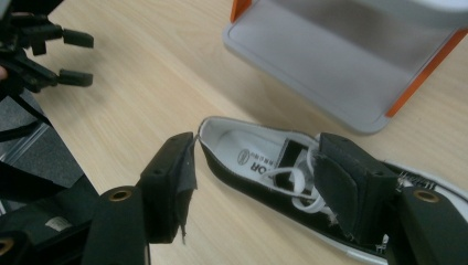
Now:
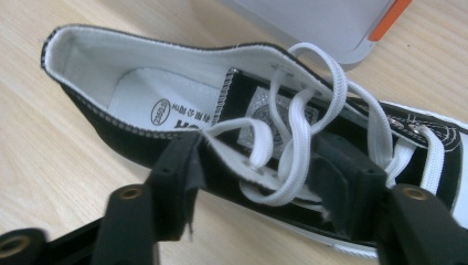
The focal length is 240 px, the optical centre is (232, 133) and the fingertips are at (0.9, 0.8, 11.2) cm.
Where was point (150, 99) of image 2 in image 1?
[238, 149]
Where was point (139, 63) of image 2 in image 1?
[234, 128]
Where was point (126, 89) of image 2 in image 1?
[224, 142]
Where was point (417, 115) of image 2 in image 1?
[408, 172]
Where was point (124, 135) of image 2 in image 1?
[223, 171]
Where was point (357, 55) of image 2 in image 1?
[376, 126]
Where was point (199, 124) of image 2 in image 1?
[266, 166]
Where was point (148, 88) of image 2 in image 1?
[236, 142]
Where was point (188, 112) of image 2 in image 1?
[260, 158]
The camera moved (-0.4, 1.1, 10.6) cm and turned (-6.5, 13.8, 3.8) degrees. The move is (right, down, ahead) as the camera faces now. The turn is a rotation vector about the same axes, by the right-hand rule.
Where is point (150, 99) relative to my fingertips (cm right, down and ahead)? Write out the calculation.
In image 1: (238, 149)
Lens distortion: small
With the camera's turn undone = (238, 149) rotated by (6.5, -13.8, -3.8) degrees = (180, 123)
Parallax in x = 180 - 150 = 30 px
Pixels from centre = 180 - 232 = -52 px
Depth = (focal length * move right - pixels from centre * move ahead) / parallax = (240 * (-0.4) - (-52) * 10.6) / 30 = (-96 - (-551.2)) / 30 = 455.2 / 30 = 15.2 cm
Right of the camera = (x - centre x) * depth / focal length = (150 - 232) * 15.2 / 240 = -5.2 cm
Down from the camera = (y - centre y) * depth / focal length = (99 - 133) * 15.2 / 240 = -2.2 cm
From the fingertips = (right, down, depth) - fingertips = (-5.2, -2.2, 15.2) - (0.9, 0.8, 11.2) = (-6.1, -3.0, 4.0) cm
Between the fingers? no
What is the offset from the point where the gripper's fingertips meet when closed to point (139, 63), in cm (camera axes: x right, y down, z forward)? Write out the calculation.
In image 1: (234, 128)
Lens distortion: small
With the camera's turn undone = (234, 128) rotated by (6.5, -13.8, -3.8) degrees = (174, 102)
Parallax in y = 102 - 63 = 39 px
Pixels from centre = 102 - 133 = -31 px
Depth = (focal length * move down - pixels from centre * move ahead) / parallax = (240 * 1.1 - (-31) * 10.6) / 39 = (264 - (-328.6)) / 39 = 592.6 / 39 = 15.2 cm
Right of the camera = (x - centre x) * depth / focal length = (139 - 232) * 15.2 / 240 = -5.9 cm
Down from the camera = (y - centre y) * depth / focal length = (63 - 133) * 15.2 / 240 = -4.4 cm
From the fingertips = (right, down, depth) - fingertips = (-5.9, -4.4, 15.2) - (0.9, 0.8, 11.2) = (-6.8, -5.2, 4.0) cm
Between the fingers? no
